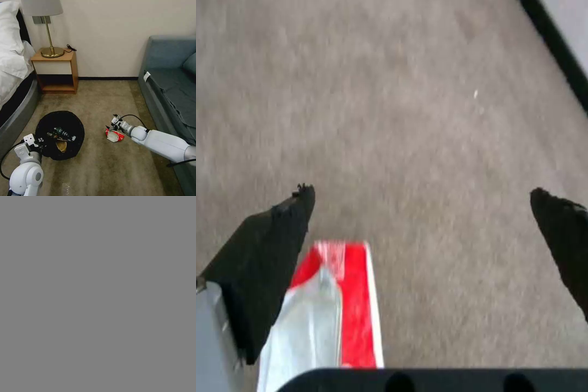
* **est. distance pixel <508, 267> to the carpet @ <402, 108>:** 22.8 cm.
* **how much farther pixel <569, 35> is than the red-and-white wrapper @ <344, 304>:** 52.8 cm.
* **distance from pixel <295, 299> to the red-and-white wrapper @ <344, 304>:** 3.9 cm.
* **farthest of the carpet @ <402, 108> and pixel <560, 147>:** Pixel <560, 147>.
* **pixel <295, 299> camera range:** 21.0 cm.
